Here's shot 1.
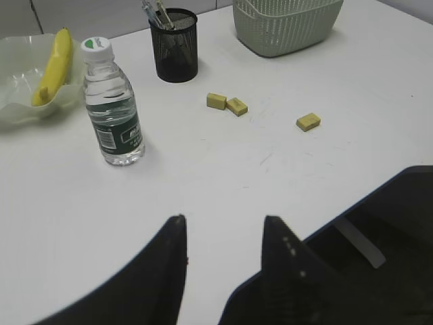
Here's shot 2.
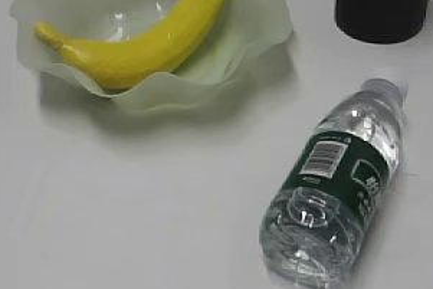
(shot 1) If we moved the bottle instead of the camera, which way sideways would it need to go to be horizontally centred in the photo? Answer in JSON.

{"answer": "right"}

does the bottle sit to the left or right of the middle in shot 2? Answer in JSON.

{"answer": "right"}

